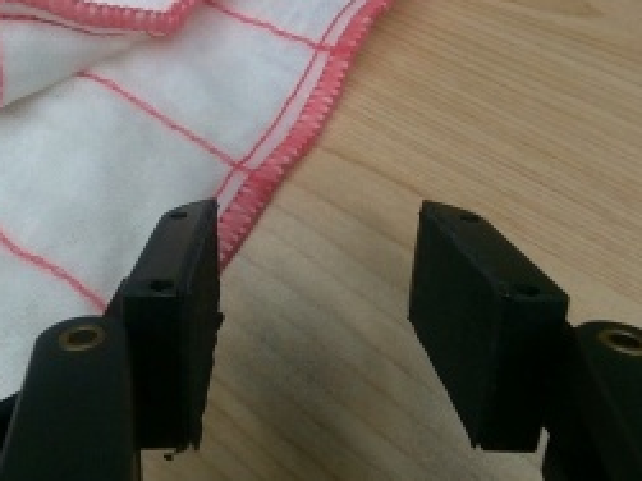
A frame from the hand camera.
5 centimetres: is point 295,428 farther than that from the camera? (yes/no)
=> Yes.
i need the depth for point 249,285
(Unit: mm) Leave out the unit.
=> 125
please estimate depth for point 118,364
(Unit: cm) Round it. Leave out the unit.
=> 6
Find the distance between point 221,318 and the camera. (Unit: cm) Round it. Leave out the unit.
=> 12
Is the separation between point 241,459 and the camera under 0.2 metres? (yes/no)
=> Yes.
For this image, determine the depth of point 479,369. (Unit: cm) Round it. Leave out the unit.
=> 8
